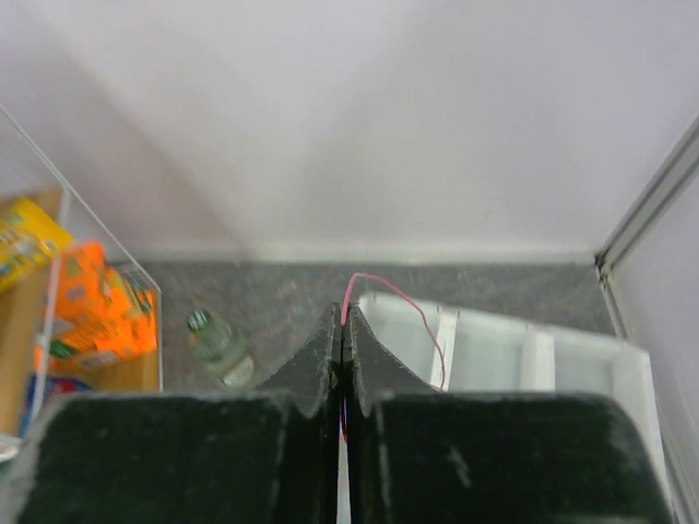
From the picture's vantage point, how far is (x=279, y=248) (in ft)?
2.407

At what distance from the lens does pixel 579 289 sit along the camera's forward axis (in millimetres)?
657

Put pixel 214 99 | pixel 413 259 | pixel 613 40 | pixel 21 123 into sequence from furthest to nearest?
pixel 413 259 → pixel 21 123 → pixel 214 99 → pixel 613 40

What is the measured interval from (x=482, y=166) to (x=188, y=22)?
1.277 feet

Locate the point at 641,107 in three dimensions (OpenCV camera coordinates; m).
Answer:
(0.340, -0.180, 0.488)

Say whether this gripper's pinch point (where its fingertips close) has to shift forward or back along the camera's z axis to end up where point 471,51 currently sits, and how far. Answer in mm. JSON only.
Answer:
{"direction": "forward", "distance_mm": 297}

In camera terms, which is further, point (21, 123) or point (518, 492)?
point (21, 123)

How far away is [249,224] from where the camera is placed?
695mm

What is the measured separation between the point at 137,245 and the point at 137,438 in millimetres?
808

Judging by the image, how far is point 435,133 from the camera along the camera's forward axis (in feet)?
1.753

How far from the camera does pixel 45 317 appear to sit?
40.1cm

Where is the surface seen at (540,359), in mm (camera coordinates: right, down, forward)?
(235, 119, 519)

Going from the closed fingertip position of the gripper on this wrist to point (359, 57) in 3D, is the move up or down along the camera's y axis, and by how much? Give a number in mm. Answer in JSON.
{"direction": "up", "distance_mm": 239}

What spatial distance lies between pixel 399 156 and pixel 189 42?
280 mm

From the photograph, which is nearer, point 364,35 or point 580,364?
point 364,35

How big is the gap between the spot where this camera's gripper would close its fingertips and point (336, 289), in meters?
0.534

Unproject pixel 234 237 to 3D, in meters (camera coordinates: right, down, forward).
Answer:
(-0.193, -0.043, 0.727)

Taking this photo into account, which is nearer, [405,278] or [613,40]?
[613,40]

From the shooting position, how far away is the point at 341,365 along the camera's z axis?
9.5 centimetres

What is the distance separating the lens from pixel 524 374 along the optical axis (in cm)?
55.5

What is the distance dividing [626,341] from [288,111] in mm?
566

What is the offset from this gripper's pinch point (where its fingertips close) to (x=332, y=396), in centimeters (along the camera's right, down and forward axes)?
(0.0, 0.5, -7.5)

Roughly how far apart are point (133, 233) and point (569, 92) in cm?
68.2

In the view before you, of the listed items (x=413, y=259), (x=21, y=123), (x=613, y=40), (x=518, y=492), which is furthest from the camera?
(x=413, y=259)

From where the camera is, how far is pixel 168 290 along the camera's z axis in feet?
2.294

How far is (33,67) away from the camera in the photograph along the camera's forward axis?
0.482 meters

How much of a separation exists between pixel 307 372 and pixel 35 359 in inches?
15.68
